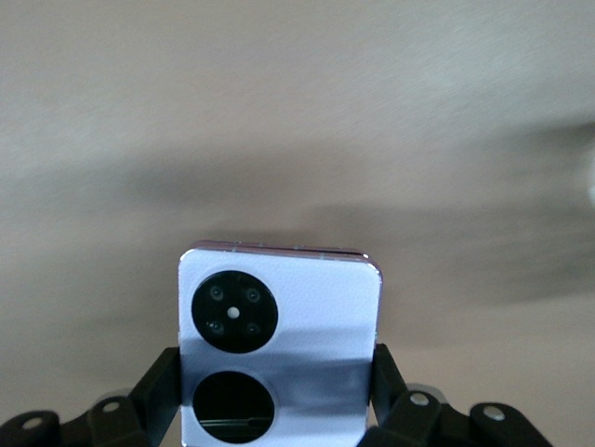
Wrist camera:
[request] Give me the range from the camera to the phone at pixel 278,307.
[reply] 0.135 m.
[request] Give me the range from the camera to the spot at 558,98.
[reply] 0.183 m.
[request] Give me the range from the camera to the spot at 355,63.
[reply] 0.183 m.
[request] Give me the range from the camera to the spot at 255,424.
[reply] 0.141 m.
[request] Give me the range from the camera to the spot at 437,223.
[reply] 0.201 m.
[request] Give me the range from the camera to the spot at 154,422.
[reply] 0.121 m.
